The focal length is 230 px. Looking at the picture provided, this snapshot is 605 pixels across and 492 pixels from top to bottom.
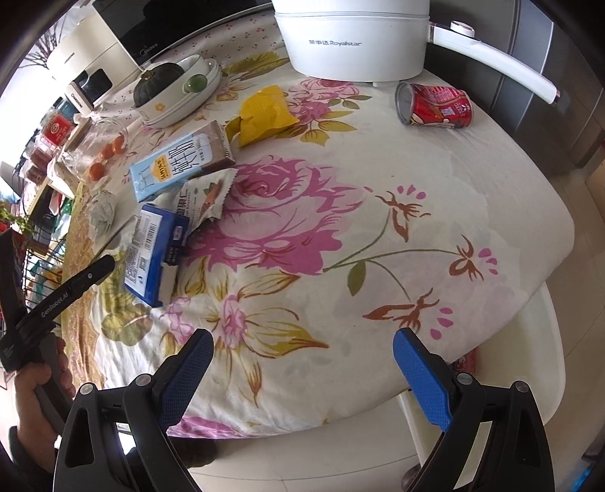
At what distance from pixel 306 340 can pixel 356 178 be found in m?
0.144

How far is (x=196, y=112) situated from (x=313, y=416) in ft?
1.459

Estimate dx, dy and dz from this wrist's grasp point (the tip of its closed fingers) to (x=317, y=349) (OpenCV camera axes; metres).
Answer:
(0.009, 0.023, 0.028)

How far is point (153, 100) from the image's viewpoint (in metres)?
0.234

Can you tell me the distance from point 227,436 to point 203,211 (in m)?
0.220

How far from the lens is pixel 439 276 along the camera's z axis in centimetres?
15.5

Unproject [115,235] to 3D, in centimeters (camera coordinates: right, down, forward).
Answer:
(-27.3, -4.5, 25.4)

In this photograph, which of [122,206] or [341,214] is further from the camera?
[122,206]

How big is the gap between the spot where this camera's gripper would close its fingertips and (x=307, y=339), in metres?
0.036

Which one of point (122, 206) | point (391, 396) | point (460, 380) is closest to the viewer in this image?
point (460, 380)

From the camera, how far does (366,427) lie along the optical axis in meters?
0.388

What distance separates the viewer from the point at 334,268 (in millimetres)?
174

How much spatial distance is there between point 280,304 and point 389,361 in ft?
0.295

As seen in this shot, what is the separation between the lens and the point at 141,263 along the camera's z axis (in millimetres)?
185

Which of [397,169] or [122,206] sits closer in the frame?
[397,169]

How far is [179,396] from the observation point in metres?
0.070

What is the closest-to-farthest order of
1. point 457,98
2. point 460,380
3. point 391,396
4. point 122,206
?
point 460,380
point 391,396
point 457,98
point 122,206

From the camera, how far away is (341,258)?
0.176 meters

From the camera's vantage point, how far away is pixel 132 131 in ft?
1.145

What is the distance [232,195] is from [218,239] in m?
0.047

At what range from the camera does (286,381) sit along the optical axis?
154 millimetres

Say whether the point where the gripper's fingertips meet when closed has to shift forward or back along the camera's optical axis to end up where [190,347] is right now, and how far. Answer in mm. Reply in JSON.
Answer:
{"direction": "back", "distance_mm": 39}

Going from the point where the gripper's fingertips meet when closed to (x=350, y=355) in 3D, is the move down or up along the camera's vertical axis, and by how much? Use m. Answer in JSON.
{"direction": "down", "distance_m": 0.026}

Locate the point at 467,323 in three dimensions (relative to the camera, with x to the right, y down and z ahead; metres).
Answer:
(0.122, 0.042, 0.139)

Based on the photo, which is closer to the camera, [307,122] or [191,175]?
[191,175]

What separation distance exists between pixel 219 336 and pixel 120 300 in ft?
0.519

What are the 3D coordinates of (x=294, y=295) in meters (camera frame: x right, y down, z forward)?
(-0.007, 0.022, 0.174)
